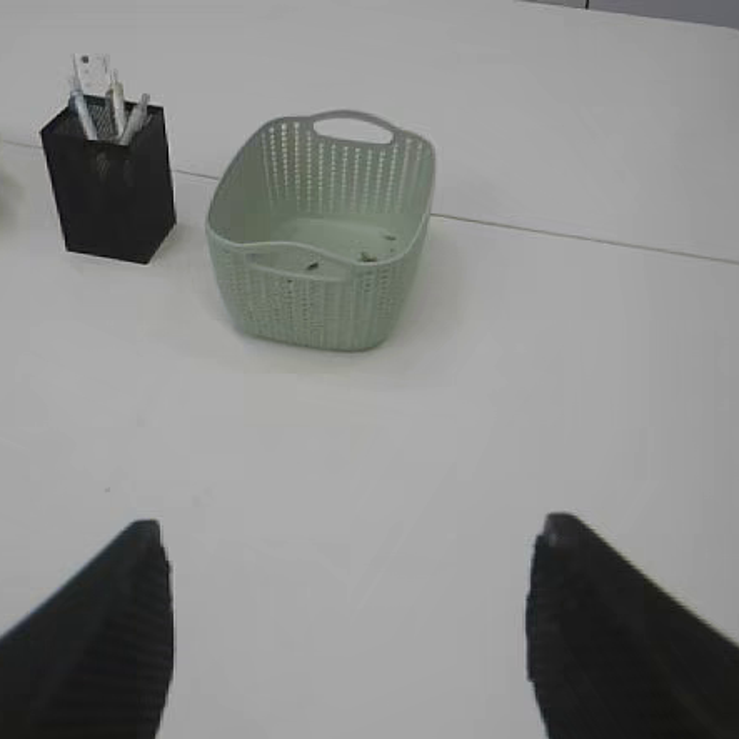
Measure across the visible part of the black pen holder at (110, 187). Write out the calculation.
Real size ≈ 12.7 cm
Edges: (100, 99), (117, 257)
Size in the image = √((117 - 100)² + (257 - 99)²) = 159 px
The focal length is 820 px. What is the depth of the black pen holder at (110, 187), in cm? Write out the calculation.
Depth = focal length × real size / size in the image = 820 × 12.7 / 159 = 65.5 cm
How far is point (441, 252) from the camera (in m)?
0.716
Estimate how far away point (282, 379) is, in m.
0.586
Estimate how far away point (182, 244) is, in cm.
70.8
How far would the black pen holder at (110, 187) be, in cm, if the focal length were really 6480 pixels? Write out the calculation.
Depth = focal length × real size / size in the image = 6480 × 12.7 / 159 = 517.6 cm
